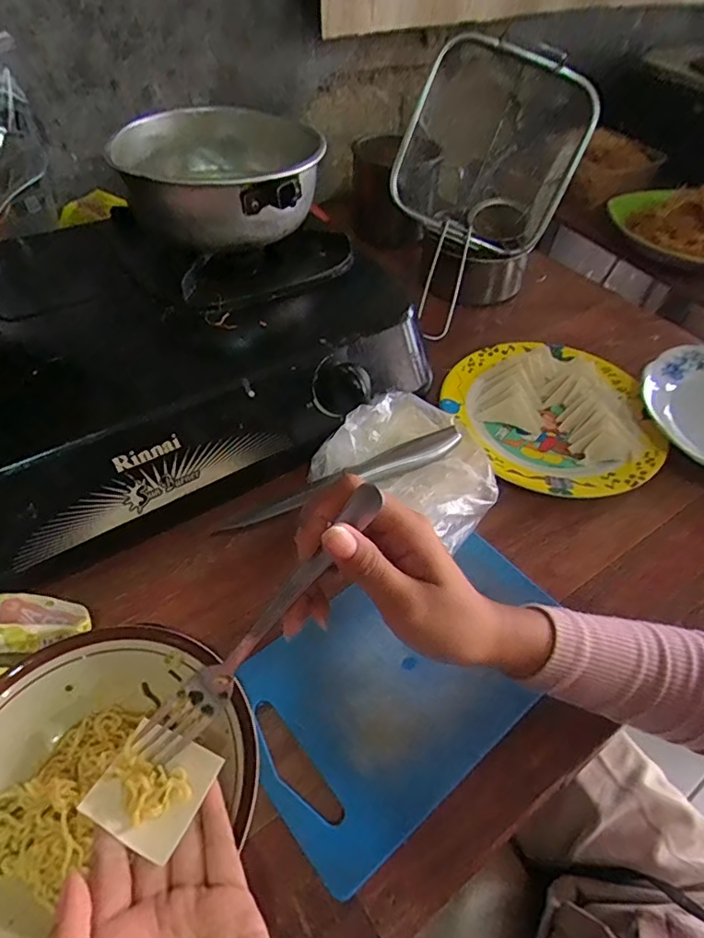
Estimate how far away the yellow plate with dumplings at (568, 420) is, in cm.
55.5
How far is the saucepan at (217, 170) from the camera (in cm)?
52.2
